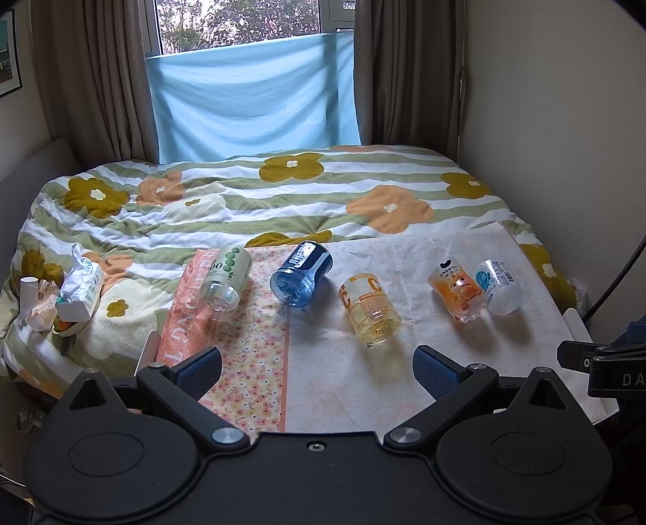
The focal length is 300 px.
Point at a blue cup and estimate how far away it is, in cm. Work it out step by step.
Position in the image: (301, 274)
Edge pixels: (280, 301), (326, 248)
Size in pixels = √((326 - 280)² + (301 - 248)²) = 70 px
True size ≈ 10.2 cm
Depth = focal length · true size / size in pixels = 300 · 10.2 / 70 = 43.7 cm
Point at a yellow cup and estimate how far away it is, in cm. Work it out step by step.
Position in the image: (370, 309)
Edge pixels: (350, 277), (385, 339)
Size in pixels = √((385 - 350)² + (339 - 277)²) = 71 px
True size ≈ 9.4 cm
Depth = focal length · true size / size in pixels = 300 · 9.4 / 71 = 39.7 cm
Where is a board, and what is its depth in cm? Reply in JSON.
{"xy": [335, 388], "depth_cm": 34.7}
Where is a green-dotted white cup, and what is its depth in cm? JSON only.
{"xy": [225, 278], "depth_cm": 41.0}
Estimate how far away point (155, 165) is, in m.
1.331
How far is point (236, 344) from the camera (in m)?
0.399
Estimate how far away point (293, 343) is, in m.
0.395
